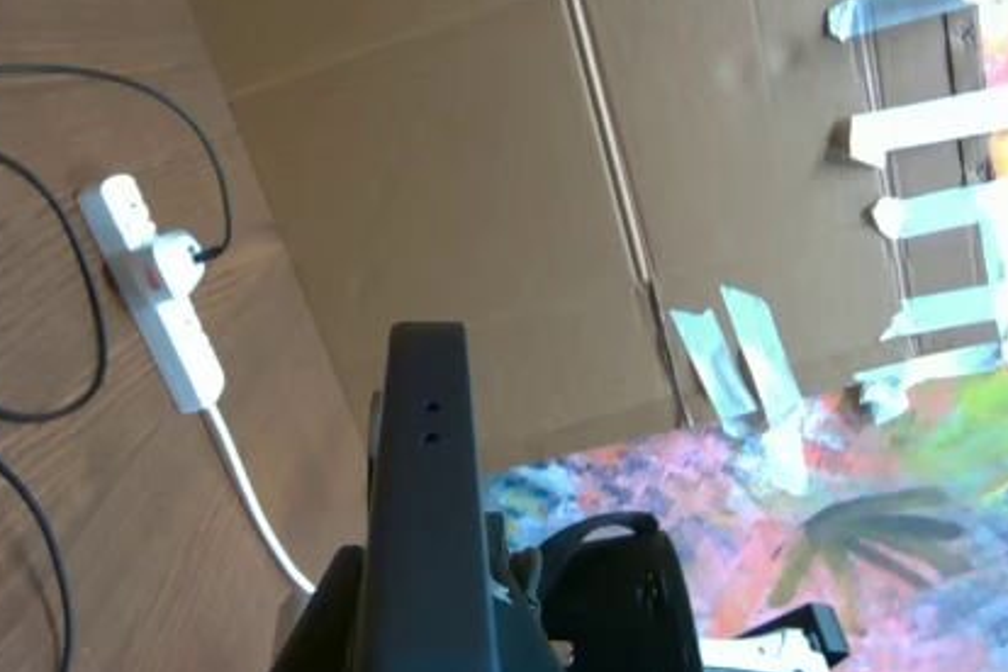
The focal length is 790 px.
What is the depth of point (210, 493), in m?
0.695
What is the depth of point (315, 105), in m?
0.967
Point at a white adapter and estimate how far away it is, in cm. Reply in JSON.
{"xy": [157, 273], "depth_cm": 62.2}
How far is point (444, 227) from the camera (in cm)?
100.8
